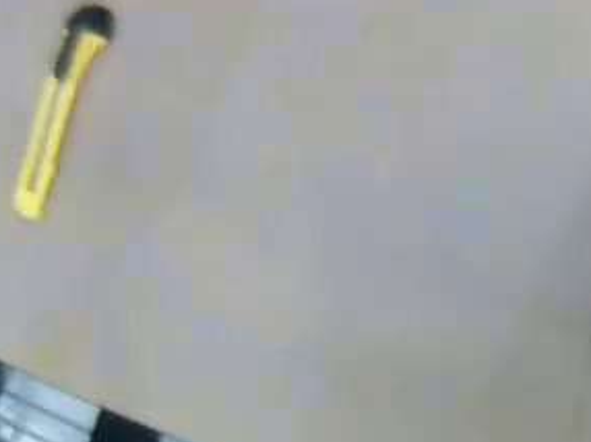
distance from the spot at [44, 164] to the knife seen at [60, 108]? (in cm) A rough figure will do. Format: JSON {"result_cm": 4}
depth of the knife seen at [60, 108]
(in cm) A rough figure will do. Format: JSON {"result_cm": 48}
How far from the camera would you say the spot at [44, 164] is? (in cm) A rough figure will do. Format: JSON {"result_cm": 49}
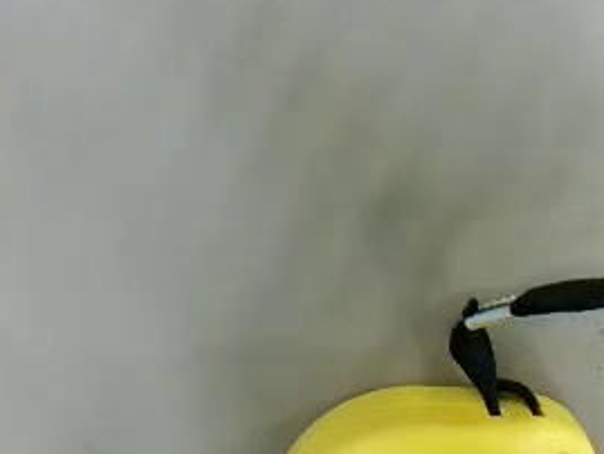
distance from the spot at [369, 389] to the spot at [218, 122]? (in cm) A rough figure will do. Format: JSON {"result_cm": 5}
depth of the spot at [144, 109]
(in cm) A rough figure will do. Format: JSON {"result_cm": 14}
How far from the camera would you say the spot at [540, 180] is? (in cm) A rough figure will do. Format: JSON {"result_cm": 13}
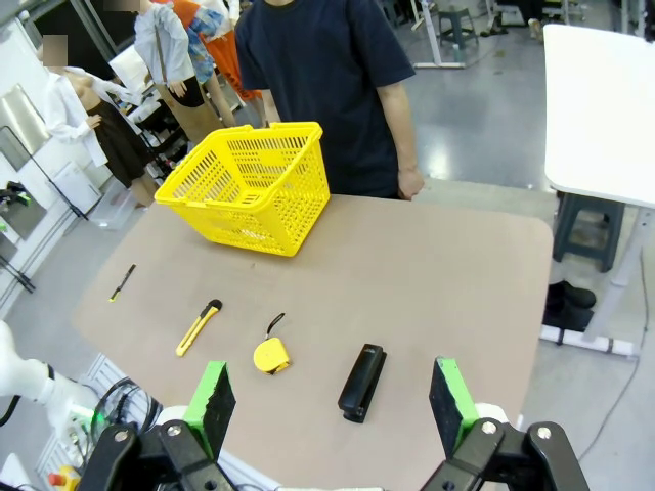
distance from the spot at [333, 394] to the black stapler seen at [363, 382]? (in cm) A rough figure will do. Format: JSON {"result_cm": 7}
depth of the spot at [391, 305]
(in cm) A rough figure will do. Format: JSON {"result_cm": 63}
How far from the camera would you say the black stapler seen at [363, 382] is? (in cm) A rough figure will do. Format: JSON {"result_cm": 52}
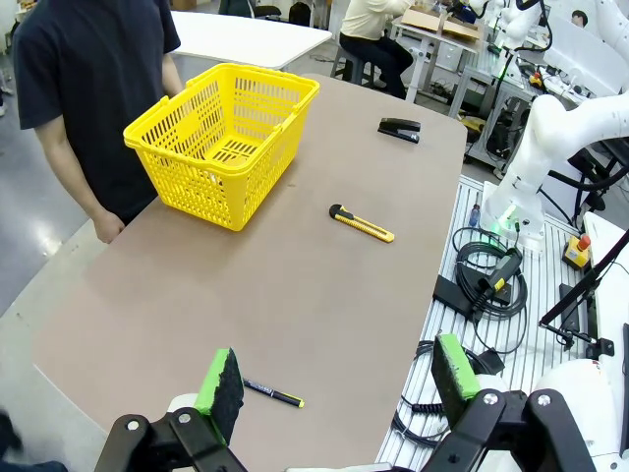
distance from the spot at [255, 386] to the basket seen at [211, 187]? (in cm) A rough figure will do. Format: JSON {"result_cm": 32}
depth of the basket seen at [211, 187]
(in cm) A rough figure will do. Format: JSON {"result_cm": 57}
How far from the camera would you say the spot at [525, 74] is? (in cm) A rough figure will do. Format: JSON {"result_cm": 200}
